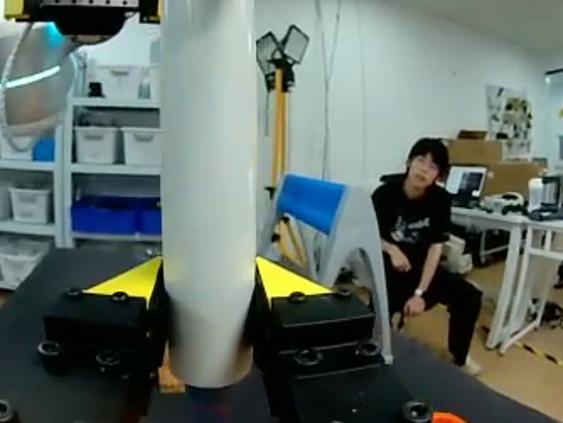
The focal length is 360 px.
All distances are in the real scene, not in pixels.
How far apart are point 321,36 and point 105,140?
2068mm

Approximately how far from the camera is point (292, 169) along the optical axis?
9.652 ft

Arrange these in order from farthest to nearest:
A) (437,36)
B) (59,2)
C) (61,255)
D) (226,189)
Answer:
(437,36), (61,255), (59,2), (226,189)

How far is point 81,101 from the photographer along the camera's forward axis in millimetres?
1835

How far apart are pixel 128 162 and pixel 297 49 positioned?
4.229ft

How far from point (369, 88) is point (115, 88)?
226.5 cm

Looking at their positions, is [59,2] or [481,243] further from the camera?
[481,243]

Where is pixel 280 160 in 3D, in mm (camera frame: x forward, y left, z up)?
(2291, 5, 326)

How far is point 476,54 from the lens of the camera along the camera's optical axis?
3.686 metres

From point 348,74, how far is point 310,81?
1.322 feet

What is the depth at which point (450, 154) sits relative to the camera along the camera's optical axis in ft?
10.644

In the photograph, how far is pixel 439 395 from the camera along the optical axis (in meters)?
0.391

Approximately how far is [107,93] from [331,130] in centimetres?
187.9

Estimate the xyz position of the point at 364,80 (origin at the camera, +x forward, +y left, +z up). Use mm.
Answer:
(3111, -816, 1179)

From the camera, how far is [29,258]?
6.022ft

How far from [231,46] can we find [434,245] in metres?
1.762

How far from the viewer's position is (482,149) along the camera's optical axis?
343.3cm

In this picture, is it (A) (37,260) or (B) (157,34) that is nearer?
(A) (37,260)

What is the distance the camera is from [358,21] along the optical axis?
301.6cm

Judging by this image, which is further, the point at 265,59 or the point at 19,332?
the point at 265,59

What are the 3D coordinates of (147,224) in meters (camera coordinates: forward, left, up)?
(2.064, 0.804, -0.100)

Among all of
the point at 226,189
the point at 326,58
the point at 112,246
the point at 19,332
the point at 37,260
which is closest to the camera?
the point at 226,189

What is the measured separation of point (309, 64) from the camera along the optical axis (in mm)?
2881
